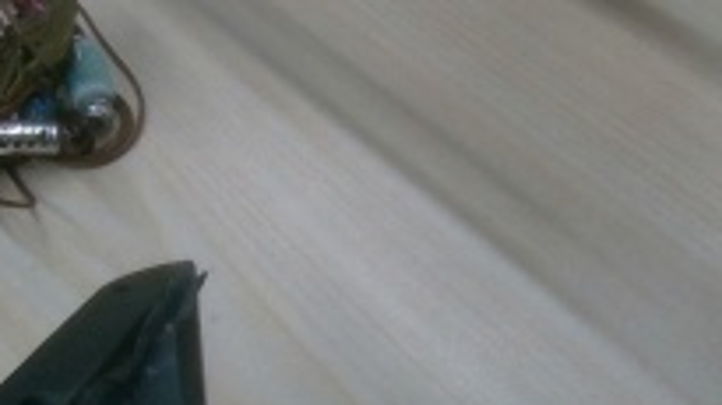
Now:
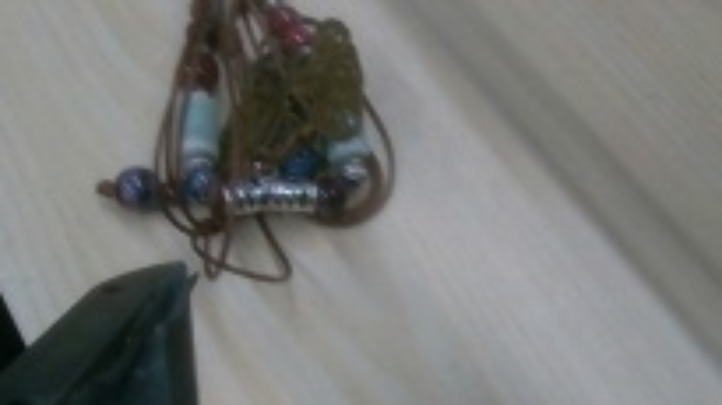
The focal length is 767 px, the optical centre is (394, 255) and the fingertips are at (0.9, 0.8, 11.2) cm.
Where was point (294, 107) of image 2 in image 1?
[26, 55]
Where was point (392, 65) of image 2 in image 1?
[140, 24]
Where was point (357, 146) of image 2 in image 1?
[100, 86]
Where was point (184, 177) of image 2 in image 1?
out of view
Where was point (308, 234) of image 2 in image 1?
[58, 176]
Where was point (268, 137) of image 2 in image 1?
[5, 87]
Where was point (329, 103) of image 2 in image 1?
[58, 45]
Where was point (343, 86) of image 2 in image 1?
[74, 30]
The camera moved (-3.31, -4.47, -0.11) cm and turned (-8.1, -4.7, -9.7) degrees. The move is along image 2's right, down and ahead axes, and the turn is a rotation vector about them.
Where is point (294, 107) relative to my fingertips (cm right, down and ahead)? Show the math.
Match in image 1: (26, 55)
Lens distortion: small
Without the rotation = (26, 55) rotated by (8.1, 4.7, 9.7) degrees = (132, -113)
Parallax in y = -113 − 107 = -220 px
Pixels from centre = -113 − 255 = -368 px
Depth = (focal length × move down − pixels from centre × move ahead) ÷ parallax = (767 × (-4.47) − (-368) × (-0.11)) ÷ (-220) = (-3428.49 − 40.48) ÷ (-220) = -3468.97 ÷ (-220) = 15.8 cm
Right of the camera = (x − centre x) × depth ÷ focal length = (294 − 394) × 15.8 ÷ 767 = -2.1 cm
Down from the camera = (y − centre y) × depth ÷ focal length = (107 − 255) × 15.8 ÷ 767 = -3.0 cm
From the fingertips = (right, down, depth) − fingertips = (-2.1, -3.0, 15.8) − (0.9, 0.8, 11.2) = (-3.0, -3.8, 4.6) cm
Would closing now pinch that exact spot? no
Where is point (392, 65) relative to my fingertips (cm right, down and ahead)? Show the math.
Match in image 1: (140, 24)
Lens distortion: small
Without the rotation = (140, 24) rotated by (8.1, 4.7, 9.7) degrees = (248, -130)
Parallax in y = -130 − 65 = -195 px
Pixels from centre = -130 − 255 = -385 px
Depth = (focal length × move down − pixels from centre × move ahead) ÷ parallax = (767 × (-4.47) − (-385) × (-0.11)) ÷ (-195) = (-3428.49 − 42.35) ÷ (-195) = -3470.84 ÷ (-195) = 17.8 cm
Right of the camera = (x − centre x) × depth ÷ focal length = (392 − 394) × 17.8 ÷ 767 = 0.0 cm
Down from the camera = (y − centre y) × depth ÷ focal length = (65 − 255) × 17.8 ÷ 767 = -4.4 cm
From the fingertips = (right, down, depth) − fingertips = (0.0, -4.4, 17.8) − (0.9, 0.8, 11.2) = (-0.9, -5.2, 6.6) cm
Would closing now pinch that exact spot? no
